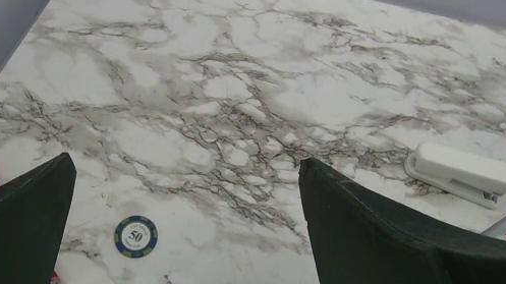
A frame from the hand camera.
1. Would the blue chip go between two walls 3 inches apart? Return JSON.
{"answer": true}
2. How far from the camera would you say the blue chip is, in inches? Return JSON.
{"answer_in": 14.6}
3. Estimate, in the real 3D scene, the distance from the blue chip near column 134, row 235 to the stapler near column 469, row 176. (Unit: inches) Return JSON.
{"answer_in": 13.5}
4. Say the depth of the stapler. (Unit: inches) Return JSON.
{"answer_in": 15.9}
